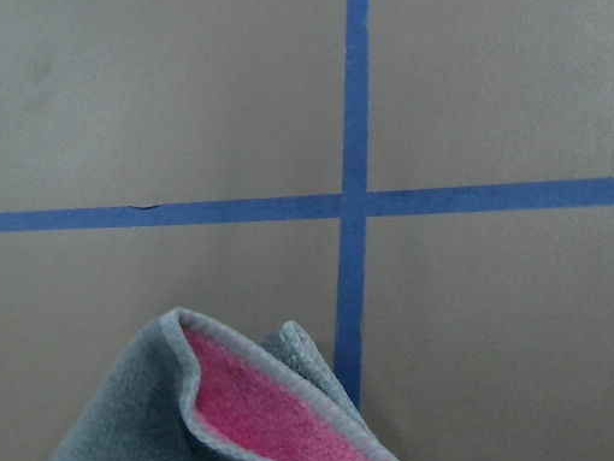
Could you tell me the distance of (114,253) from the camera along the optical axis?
0.248 meters

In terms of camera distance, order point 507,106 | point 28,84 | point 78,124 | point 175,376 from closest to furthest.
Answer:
point 175,376, point 507,106, point 78,124, point 28,84

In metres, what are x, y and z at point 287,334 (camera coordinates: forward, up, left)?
(0.194, -0.036, 0.007)

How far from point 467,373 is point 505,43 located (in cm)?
12.9

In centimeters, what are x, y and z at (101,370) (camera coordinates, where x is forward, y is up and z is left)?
(23.2, -5.9, 8.6)

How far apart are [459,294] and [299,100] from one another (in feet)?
0.354

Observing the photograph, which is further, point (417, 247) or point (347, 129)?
point (347, 129)

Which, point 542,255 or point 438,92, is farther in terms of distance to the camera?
point 438,92

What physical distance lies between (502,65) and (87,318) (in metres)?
0.203

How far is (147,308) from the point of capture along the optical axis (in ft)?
0.768

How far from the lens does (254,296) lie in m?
0.221

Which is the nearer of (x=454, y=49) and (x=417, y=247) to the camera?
(x=417, y=247)

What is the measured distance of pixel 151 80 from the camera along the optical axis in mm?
274

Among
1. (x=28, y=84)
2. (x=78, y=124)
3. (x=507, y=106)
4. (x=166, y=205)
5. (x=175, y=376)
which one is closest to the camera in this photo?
(x=175, y=376)

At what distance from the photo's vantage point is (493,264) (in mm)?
197

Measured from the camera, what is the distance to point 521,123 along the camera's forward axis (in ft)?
0.687

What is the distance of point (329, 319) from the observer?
208 millimetres

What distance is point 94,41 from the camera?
29.6cm

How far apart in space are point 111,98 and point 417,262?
17.7cm

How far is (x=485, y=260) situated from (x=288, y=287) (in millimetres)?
74

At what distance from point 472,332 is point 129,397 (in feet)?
0.396

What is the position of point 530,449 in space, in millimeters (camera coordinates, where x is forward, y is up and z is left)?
(177, -68, -69)

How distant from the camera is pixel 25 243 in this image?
0.266 meters
